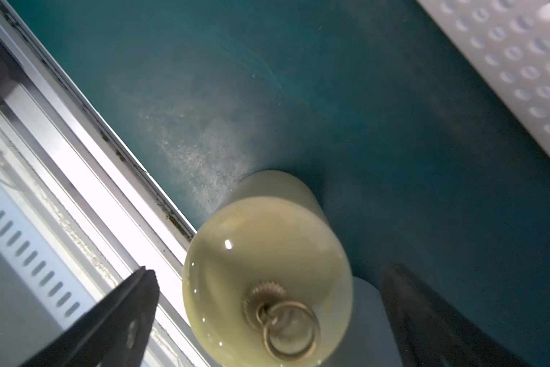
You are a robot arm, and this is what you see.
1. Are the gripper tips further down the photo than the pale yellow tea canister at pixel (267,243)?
Yes.
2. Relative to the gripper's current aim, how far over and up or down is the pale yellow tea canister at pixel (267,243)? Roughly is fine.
Move 1 millimeter right and 5 millimeters up to align with the pale yellow tea canister.
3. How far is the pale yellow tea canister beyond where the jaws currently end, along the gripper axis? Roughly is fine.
Roughly 16 millimeters.
